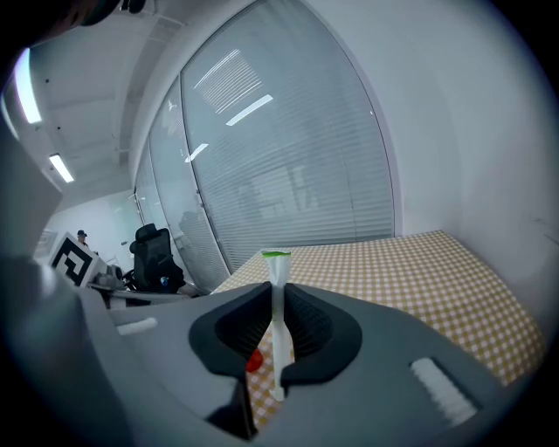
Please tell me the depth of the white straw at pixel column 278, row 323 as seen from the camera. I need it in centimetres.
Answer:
I'd estimate 9.8 centimetres.
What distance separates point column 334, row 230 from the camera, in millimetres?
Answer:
I'd say 518 millimetres.
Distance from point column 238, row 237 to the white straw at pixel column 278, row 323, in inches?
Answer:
About 29.7 inches.
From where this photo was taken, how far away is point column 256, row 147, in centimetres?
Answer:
56.8 centimetres from the camera.
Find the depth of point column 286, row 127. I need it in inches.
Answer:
Approximately 18.9 inches.
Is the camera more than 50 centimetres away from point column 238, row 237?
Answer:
Yes
